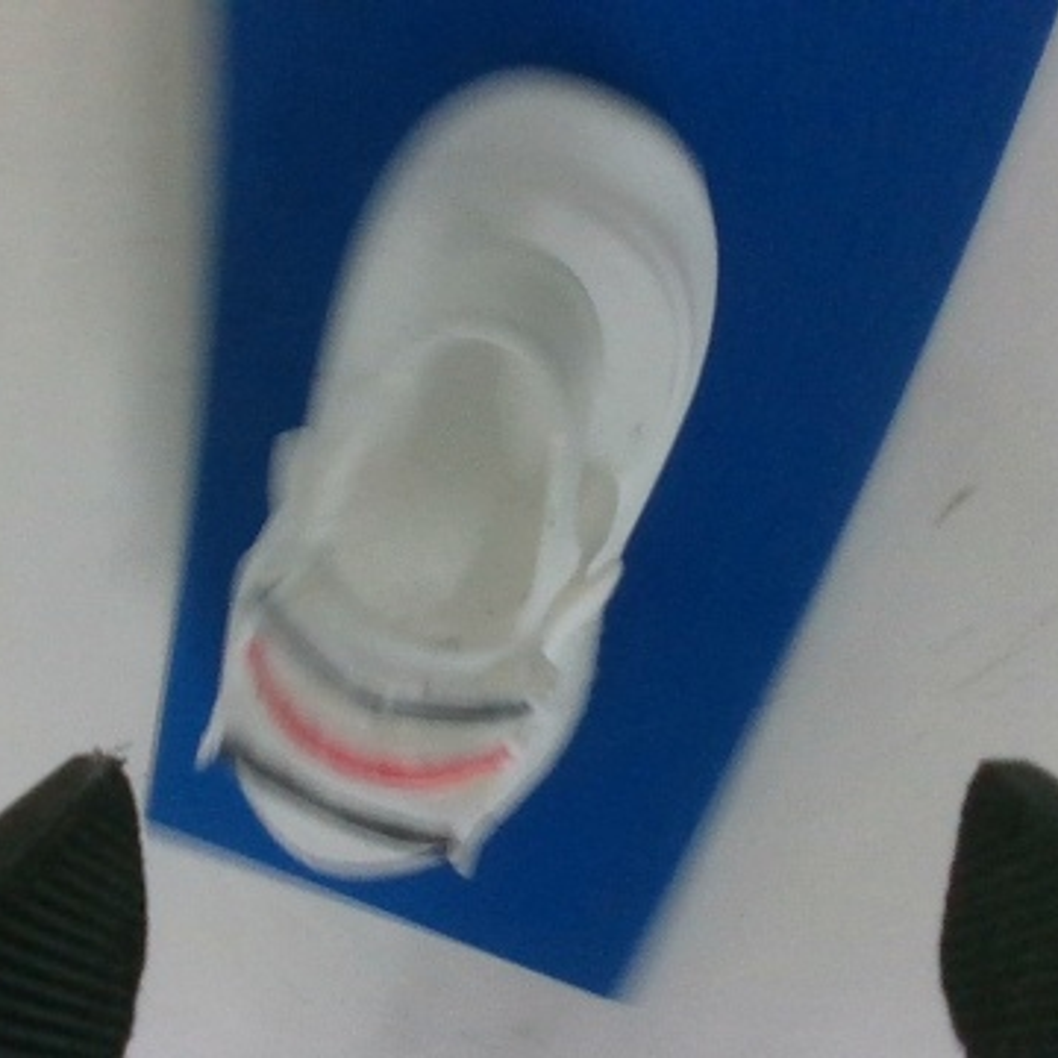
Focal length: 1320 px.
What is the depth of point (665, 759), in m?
0.20
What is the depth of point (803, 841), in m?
0.21
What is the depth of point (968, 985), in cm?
11.5
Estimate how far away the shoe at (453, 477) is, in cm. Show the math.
Actual size ≈ 5.0 cm
Opposite edges: (303, 426), (628, 538)
Apparent size = √((628 - 303)² + (538 - 426)²) = 344 px
Distance = focal length × actual size / apparent size = 1320 × 5.0 / 344 = 19.2 cm
